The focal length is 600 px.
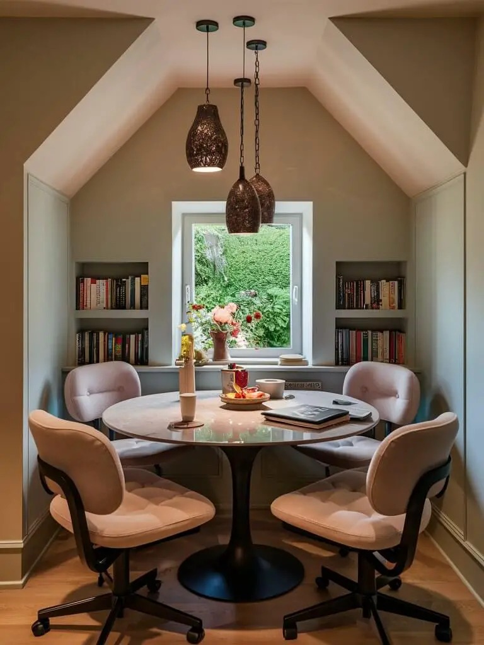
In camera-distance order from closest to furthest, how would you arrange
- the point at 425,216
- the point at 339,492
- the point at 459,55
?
the point at 339,492, the point at 459,55, the point at 425,216

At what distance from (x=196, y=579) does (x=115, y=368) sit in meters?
1.25

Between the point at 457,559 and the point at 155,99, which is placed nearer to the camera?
the point at 457,559

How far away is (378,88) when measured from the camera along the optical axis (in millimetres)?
2943

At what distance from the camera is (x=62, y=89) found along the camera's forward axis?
9.23 feet

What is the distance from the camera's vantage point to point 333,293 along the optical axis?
3676 mm

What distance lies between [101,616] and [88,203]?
227cm

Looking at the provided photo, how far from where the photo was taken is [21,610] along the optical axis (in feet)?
8.30

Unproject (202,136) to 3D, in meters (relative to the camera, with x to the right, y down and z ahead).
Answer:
(-0.16, -0.76, 2.46)

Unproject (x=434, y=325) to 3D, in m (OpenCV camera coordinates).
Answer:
(1.03, 0.02, 3.24)

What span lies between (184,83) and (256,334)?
1.63m

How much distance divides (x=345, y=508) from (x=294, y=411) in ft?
1.51

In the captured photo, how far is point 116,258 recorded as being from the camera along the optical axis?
3650 mm

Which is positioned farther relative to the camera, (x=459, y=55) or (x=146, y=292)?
(x=146, y=292)

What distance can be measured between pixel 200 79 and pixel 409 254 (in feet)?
5.28

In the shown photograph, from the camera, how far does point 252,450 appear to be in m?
2.58

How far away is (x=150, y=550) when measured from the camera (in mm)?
3086

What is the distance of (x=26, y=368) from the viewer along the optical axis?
2.86 metres

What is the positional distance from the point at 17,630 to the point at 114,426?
0.90 m

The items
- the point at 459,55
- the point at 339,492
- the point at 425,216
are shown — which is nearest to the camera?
the point at 339,492

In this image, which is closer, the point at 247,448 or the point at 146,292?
the point at 247,448

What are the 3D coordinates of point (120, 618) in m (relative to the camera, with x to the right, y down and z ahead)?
(-0.49, 1.20, 2.44)

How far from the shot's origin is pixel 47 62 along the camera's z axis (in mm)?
2812
